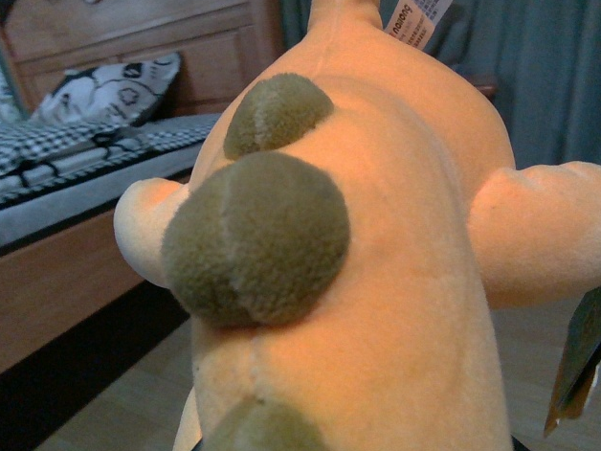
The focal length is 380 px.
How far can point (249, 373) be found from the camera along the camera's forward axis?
68 mm

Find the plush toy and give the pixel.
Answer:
(378,283)

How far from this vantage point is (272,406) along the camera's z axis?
64mm

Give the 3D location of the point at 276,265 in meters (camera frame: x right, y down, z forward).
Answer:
(-0.004, 0.007, 0.063)

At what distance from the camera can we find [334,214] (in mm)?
71

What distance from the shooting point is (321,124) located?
0.076 meters

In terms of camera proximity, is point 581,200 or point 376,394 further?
point 581,200

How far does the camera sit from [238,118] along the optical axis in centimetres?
7.6

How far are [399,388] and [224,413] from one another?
32 millimetres

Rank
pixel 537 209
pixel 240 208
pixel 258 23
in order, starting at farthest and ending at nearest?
pixel 258 23, pixel 537 209, pixel 240 208

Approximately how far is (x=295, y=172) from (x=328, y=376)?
0.120ft

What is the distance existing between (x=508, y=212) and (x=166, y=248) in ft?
0.295

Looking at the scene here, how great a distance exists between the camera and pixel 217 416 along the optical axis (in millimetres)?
70

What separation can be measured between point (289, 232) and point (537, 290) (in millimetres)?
83

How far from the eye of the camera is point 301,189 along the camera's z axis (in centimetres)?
6.9

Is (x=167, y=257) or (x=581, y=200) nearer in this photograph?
(x=167, y=257)

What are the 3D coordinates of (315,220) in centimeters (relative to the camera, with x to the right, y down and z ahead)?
(0.3, -0.1, 6.7)

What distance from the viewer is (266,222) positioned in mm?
63
